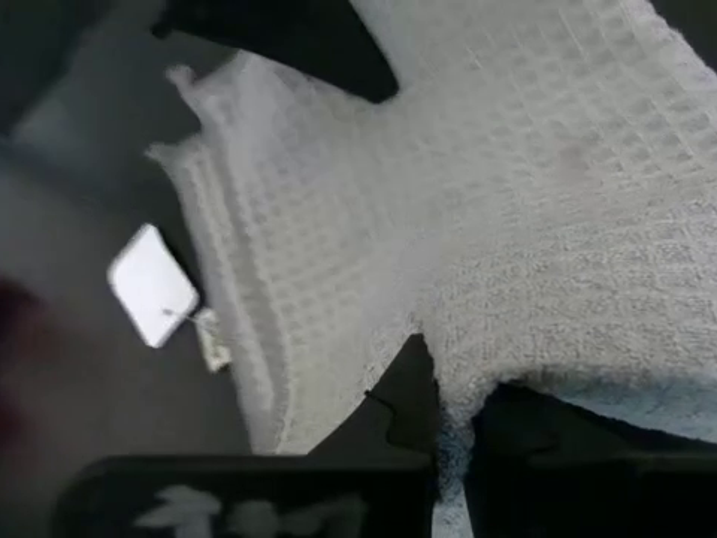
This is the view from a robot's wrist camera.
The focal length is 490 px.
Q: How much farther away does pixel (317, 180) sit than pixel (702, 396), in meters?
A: 0.103
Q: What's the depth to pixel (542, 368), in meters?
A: 0.085
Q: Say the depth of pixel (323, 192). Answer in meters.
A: 0.190
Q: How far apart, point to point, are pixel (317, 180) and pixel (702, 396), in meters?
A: 0.145
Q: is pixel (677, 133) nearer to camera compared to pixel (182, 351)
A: yes
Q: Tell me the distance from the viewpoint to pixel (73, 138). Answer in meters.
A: 0.269
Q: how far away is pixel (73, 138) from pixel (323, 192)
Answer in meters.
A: 0.164
